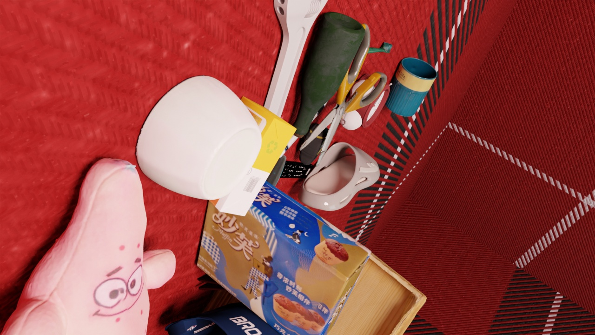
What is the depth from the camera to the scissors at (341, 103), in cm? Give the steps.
Edge pixels: (377, 48), (317, 165)
Real size across the line of sight ≈ 20.6 cm
Size in the image = √((377 - 317)² + (165 - 48)²) = 131 px
Focal length ≈ 430 px
Depth = focal length × real size / size in the image = 430 × 20.6 / 131 = 67.6 cm
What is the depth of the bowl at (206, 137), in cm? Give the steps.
Edge pixels: (231, 90), (158, 184)
Real size across the line of sight ≈ 11.3 cm
Size in the image = √((231 - 158)² + (184 - 90)²) = 119 px
Depth = focal length × real size / size in the image = 430 × 11.3 / 119 = 40.8 cm
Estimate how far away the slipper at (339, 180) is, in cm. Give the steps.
Edge pixels: (363, 151), (317, 209)
Real size across the line of sight ≈ 14.5 cm
Size in the image = √((363 - 317)² + (209 - 151)²) = 74 px
Depth = focal length × real size / size in the image = 430 × 14.5 / 74 = 84.3 cm
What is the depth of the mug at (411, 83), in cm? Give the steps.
Edge pixels: (422, 60), (395, 113)
Real size across the line of sight ≈ 13.6 cm
Size in the image = √((422 - 395)² + (113 - 60)²) = 59 px
Depth = focal length × real size / size in the image = 430 × 13.6 / 59 = 99.1 cm
